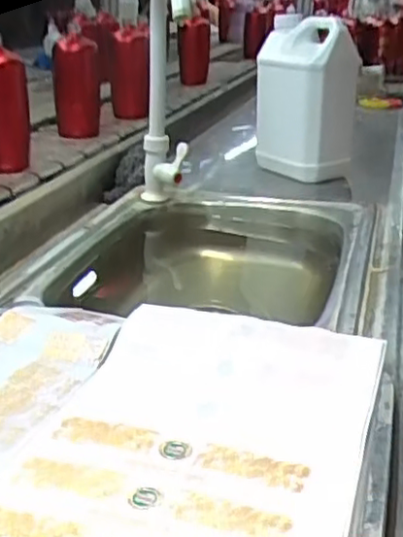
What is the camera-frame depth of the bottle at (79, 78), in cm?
127.2
